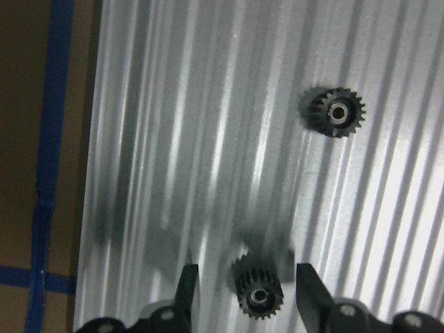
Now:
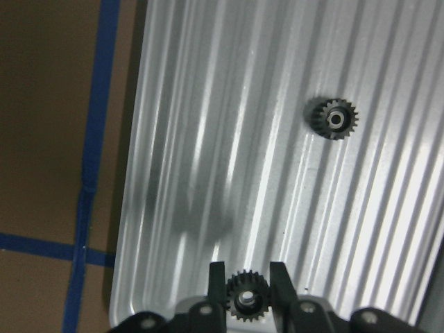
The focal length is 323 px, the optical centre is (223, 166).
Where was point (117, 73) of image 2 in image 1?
[75, 64]
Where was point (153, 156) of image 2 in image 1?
[121, 162]
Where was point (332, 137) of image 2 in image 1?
[334, 135]
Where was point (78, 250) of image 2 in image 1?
[35, 276]
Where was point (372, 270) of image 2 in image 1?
[387, 292]
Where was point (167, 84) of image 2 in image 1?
[135, 76]
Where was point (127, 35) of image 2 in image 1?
[85, 18]
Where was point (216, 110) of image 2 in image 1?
[195, 105]
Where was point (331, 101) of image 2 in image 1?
[332, 92]
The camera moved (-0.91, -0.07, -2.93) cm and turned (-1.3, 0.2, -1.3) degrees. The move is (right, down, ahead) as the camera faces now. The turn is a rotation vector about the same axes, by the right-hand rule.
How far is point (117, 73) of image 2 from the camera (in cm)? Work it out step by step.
Match in image 1: (75, 64)
Lens distortion: small
Without the rotation = (75, 64) rotated by (1.3, -0.2, 1.3) degrees = (75, 52)
Disparity in x = 75 - 117 = -42 px
Pixels from centre = 75 - 223 = -148 px
Depth = (focal length * move right - pixels from centre * move ahead) / disparity = (323 * (-0.91) - (-148) * (-2.93)) / (-42) = (-293.93 - 433.64) / (-42) = -727.57 / (-42) = 17.3 cm
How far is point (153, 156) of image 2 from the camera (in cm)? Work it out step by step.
Match in image 1: (121, 162)
Lens distortion: small
Without the rotation = (121, 162) rotated by (1.3, -0.2, 1.3) degrees = (120, 152)
Disparity in x = 120 - 153 = -33 px
Pixels from centre = 120 - 223 = -103 px
Depth = (focal length * move right - pixels from centre * move ahead) / disparity = (323 * (-0.91) - (-103) * (-2.93)) / (-33) = (-293.93 - 301.79) / (-33) = -595.72 / (-33) = 18.1 cm
